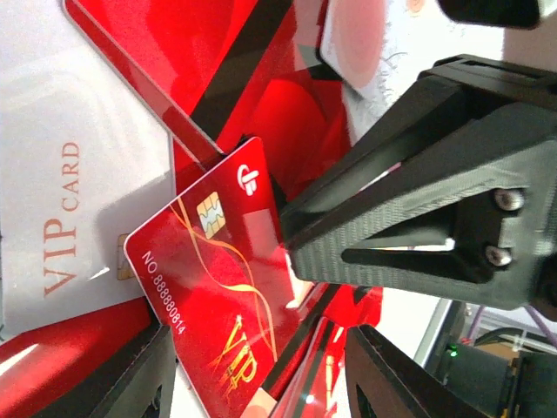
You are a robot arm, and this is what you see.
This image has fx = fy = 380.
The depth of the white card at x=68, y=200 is 0.073 meters.
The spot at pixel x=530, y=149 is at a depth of 0.098 meters.
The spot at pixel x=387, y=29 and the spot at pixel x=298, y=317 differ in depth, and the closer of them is the spot at pixel x=298, y=317.
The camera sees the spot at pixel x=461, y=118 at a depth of 0.133 meters.
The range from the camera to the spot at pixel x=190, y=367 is 0.105 meters.
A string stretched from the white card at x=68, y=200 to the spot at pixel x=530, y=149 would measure 0.109 meters.
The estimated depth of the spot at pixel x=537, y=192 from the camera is 0.104 meters.
